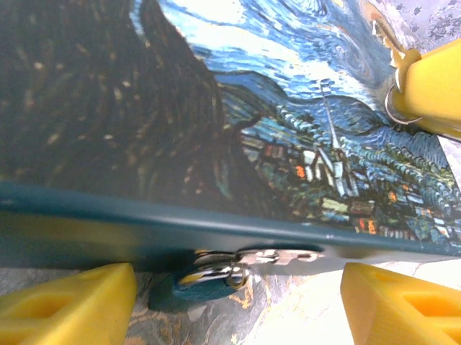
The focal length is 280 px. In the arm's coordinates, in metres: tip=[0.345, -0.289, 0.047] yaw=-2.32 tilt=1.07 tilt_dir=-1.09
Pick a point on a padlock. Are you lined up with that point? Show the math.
Padlock: pixel (209, 274)
Going straight down, the gripper lands at: (238, 279)
Gap right in the image ~ -0.014 m
Gap up in the image ~ -0.002 m
Image right, in the arm's axes = (cos(yaw), sin(yaw)) = (cos(-2.32), sin(-2.32)) = (-0.681, -0.732)
Image up, in the arm's axes = (-sin(yaw), cos(yaw)) = (0.732, -0.681)
Move = gap right * image right + gap up * image up = -0.014 * (-0.681, -0.732) + (-0.002) * (0.732, -0.681) = (0.008, 0.012) m
Target = tip + move = (0.345, -0.289) + (0.008, 0.012) = (0.353, -0.277) m
Distance to move = sqrt(0.008**2 + 0.012**2) = 0.014 m
Lined up (within 0.02 m)? 0.014 < 0.02, so yes
